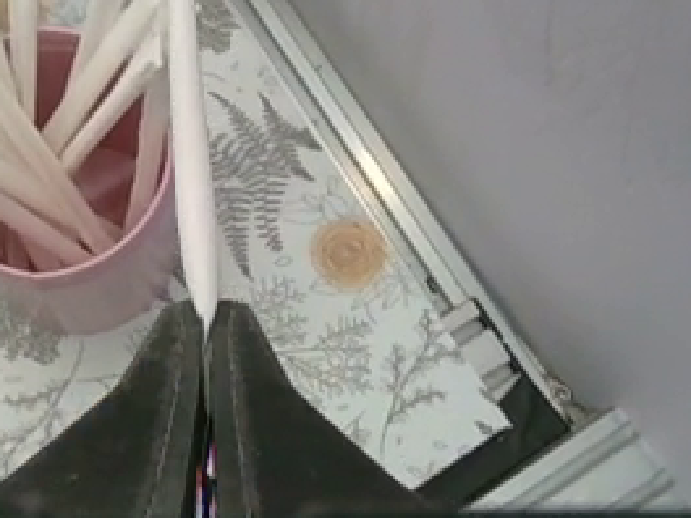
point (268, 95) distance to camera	0.587 m
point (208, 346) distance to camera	0.124 m
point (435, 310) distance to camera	0.576 m
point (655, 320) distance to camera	0.470 m
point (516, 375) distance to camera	0.593 m
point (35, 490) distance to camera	0.081 m
